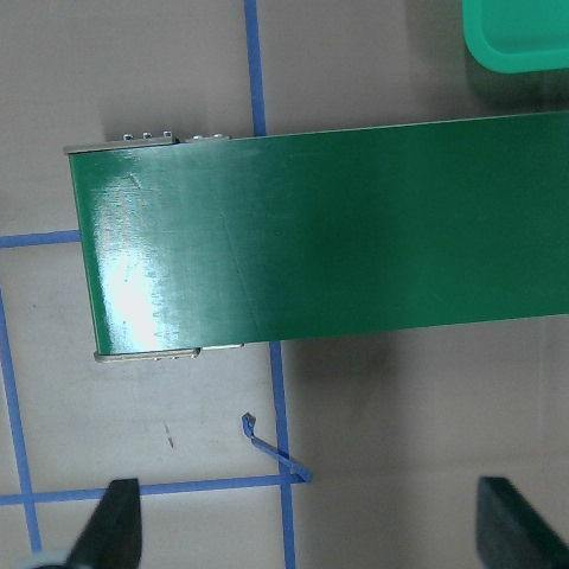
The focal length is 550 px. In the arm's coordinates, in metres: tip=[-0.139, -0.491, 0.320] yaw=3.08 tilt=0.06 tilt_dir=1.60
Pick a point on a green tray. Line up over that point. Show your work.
Green tray: at (515, 36)
Where the gripper would land: (283, 306)
Gap right in the picture: about 0.195 m
Gap up in the picture: about 0.208 m
Picture right, in the arm's axes = (cos(yaw), sin(yaw)) = (cos(3.08), sin(3.08)) = (-0.998, 0.062)
Picture up, in the arm's axes = (-sin(yaw), cos(yaw)) = (-0.062, -0.998)
Move = gap right * picture right + gap up * picture up = 0.195 * (-0.998, 0.062) + 0.208 * (-0.062, -0.998) = (-0.208, -0.195) m
Goal = tip + move = (-0.139, -0.491) + (-0.208, -0.195) = (-0.347, -0.686) m
Distance to move = sqrt((-0.208)^2 + (-0.195)^2) = 0.285 m
Lined up already (within 0.02 m)? 0.285 >= 0.02, so no
